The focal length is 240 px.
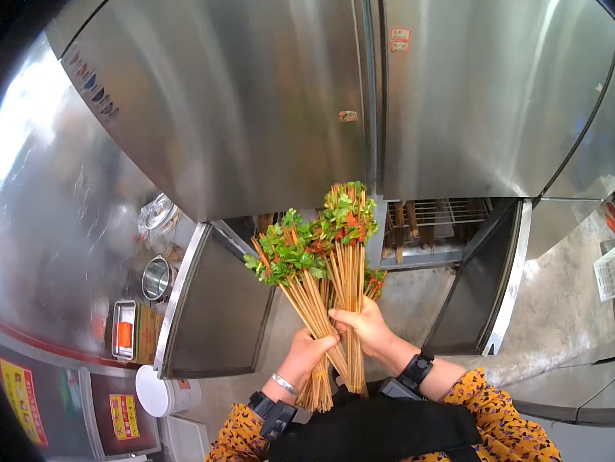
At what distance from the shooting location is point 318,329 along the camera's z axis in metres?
0.388

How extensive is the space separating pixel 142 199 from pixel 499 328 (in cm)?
225.9

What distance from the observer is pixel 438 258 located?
1187 millimetres

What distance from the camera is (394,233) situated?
48.36 inches

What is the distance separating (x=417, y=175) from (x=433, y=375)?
2.956ft

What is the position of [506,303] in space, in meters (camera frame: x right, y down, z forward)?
(0.502, 0.180, 0.423)

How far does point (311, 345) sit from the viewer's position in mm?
359

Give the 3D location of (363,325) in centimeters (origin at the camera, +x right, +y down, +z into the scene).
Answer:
(8.7, 15.1, 34.9)

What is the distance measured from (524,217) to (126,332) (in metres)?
2.098

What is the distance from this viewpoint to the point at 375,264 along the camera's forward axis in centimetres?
109.0

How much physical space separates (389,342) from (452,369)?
0.377 feet

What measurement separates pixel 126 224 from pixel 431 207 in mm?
2137

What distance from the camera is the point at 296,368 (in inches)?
13.18

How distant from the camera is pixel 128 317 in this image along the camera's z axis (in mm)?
1174

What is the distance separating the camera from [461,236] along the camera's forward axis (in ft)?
3.757

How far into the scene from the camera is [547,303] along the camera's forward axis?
932 mm

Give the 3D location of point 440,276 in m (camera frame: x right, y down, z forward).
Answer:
(0.834, 0.284, 1.310)

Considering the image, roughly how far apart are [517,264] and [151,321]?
1.943 metres
